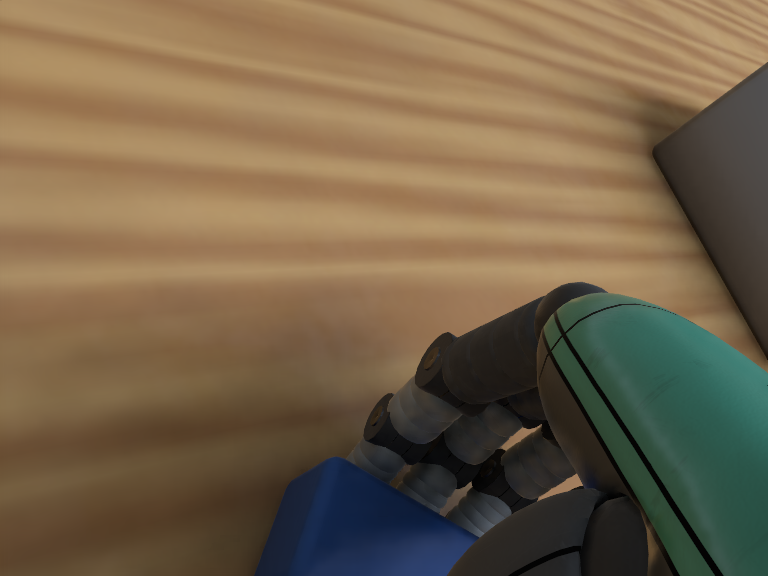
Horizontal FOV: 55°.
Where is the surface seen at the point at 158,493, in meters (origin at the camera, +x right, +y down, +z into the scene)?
(-0.054, 0.049, 0.175)

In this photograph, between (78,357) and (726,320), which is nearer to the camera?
(78,357)

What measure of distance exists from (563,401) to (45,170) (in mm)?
154

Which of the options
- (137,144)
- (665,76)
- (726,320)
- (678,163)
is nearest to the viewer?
(137,144)

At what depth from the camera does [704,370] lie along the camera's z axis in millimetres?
104

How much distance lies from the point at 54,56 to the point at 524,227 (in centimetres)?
19.5

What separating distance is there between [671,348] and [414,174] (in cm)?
19.5

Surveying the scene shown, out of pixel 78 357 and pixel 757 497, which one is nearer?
pixel 757 497

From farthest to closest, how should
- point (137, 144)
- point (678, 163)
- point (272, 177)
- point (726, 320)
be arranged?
point (678, 163)
point (726, 320)
point (272, 177)
point (137, 144)

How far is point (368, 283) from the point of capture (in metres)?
0.250

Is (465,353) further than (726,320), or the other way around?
(726,320)

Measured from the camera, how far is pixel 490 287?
28.8cm

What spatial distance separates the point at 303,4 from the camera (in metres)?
0.307

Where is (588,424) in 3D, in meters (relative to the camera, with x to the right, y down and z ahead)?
(0.030, 0.020, 0.108)

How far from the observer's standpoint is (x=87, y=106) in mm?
218

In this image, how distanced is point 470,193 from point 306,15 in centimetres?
10.0

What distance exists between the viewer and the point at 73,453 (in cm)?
16.9

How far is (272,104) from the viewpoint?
26.6cm

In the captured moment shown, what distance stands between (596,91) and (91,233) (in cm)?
33.2

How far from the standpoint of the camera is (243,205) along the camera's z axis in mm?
235

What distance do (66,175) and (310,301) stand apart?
0.079 meters

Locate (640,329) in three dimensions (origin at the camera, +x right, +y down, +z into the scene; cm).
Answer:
(4.1, 0.7, 11.7)

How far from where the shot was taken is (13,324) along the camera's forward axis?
0.175 metres
